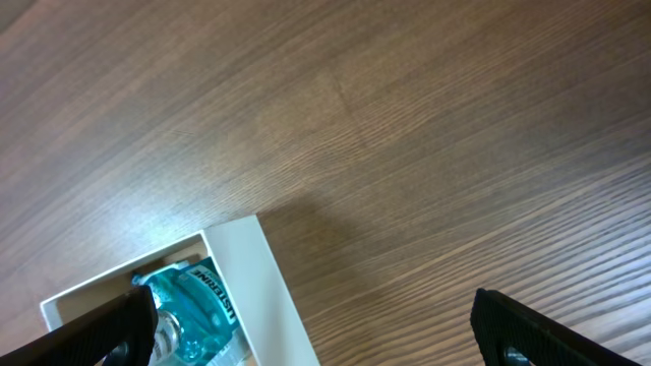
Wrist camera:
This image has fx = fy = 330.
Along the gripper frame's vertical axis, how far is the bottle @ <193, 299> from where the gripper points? Down 107 millimeters.
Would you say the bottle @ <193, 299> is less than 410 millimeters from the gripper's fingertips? Yes.
